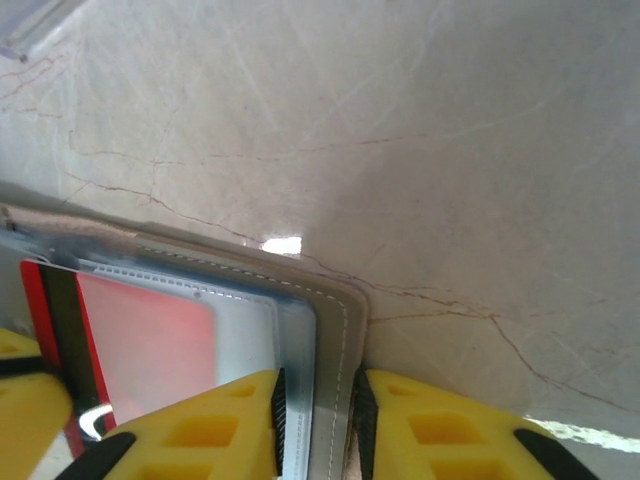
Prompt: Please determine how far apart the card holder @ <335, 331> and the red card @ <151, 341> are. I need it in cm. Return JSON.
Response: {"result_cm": 5.4}

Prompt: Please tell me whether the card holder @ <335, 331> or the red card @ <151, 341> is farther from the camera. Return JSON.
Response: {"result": "red card"}

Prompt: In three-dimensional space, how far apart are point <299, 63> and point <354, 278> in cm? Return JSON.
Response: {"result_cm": 4.1}

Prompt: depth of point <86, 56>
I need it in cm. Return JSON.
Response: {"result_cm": 8.2}

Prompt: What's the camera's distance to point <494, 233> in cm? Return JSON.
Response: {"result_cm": 6.5}

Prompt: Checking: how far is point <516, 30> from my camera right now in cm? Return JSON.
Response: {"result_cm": 5.3}

